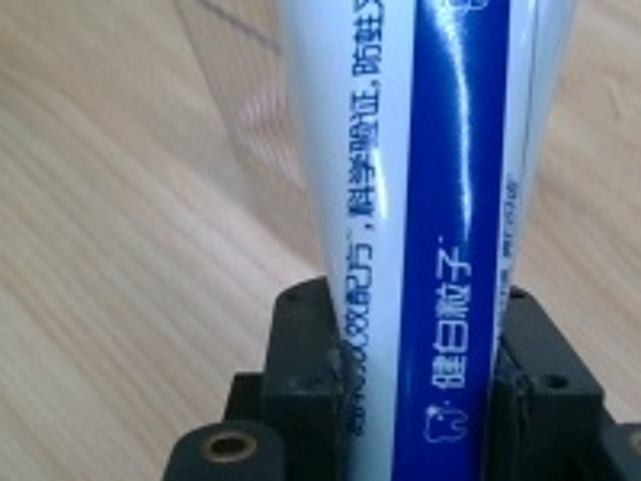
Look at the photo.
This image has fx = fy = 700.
is the spot at pixel column 94, row 466 behind the spot at pixel column 447, row 52 depth-wise Yes.
How far is the spot at pixel column 597, row 351 away from the spot at pixel column 459, row 104? 199 mm.
Where along the depth axis is the spot at pixel column 597, row 351, counting from the camera? 245 mm.
Checking: how far is the spot at pixel column 459, row 104 from my camera right now? 74 mm.
Is the camera more than 390 mm away from the spot at pixel column 177, row 133? No.
